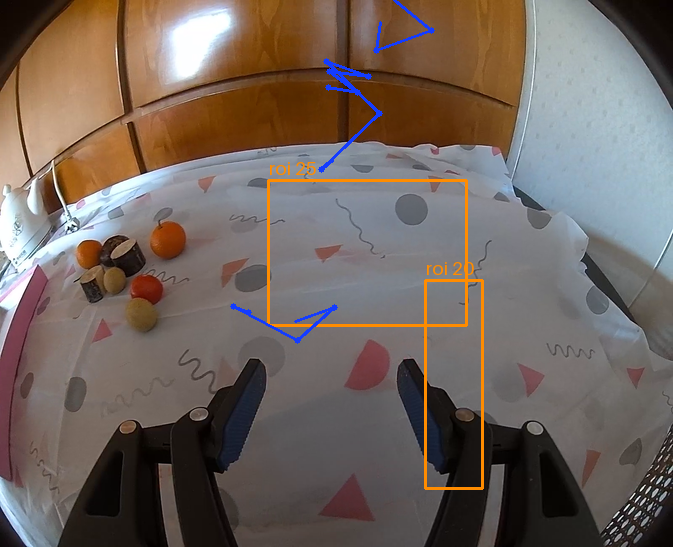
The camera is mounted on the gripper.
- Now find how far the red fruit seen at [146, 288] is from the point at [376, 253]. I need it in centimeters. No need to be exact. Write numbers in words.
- Twenty centimetres.
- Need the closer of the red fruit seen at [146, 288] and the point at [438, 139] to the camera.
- The red fruit seen at [146, 288].
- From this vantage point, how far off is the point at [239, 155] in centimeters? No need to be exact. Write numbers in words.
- Thirty-eight centimetres.
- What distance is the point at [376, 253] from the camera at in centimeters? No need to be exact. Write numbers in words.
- Twenty-three centimetres.
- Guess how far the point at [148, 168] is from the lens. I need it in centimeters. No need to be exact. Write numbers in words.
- Thirty-six centimetres.
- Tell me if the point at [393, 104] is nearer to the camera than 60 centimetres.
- Yes.
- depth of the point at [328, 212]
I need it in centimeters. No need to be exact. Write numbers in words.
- Twenty-six centimetres.
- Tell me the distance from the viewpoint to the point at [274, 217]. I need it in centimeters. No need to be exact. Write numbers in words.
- Twenty-seven centimetres.
